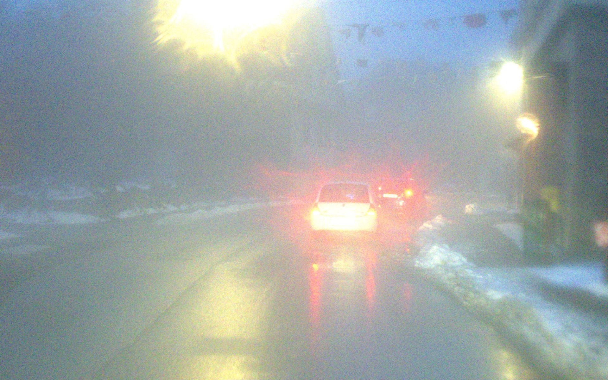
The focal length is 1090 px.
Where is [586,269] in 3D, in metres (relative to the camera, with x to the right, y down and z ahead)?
(4.51, 1.31, 17.20)

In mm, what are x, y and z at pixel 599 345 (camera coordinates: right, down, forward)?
(2483, 1319, 9052)

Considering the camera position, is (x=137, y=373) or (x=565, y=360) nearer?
(x=137, y=373)

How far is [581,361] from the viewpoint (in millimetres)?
8626

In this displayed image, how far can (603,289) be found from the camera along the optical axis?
13808 mm

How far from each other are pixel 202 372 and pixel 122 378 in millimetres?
661

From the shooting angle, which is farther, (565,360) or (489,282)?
(489,282)

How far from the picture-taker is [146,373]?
819 centimetres

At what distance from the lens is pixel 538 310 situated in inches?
451

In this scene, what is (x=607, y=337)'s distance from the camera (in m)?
9.63

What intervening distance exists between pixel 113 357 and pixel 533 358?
138 inches

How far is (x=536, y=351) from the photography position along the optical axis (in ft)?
31.2

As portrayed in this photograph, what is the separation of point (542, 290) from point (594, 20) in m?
9.43

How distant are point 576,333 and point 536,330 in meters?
0.79

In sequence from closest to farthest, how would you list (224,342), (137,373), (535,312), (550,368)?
(137,373) → (550,368) → (224,342) → (535,312)

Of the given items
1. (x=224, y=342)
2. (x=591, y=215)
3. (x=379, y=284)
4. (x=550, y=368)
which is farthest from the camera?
(x=379, y=284)

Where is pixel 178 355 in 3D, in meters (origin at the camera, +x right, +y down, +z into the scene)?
(-1.00, 1.36, 8.78)

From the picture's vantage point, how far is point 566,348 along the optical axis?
8.98 meters

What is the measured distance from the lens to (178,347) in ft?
31.0

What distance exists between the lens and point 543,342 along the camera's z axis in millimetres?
9844

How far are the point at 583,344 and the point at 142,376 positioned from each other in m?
3.72

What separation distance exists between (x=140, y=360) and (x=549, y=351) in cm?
355
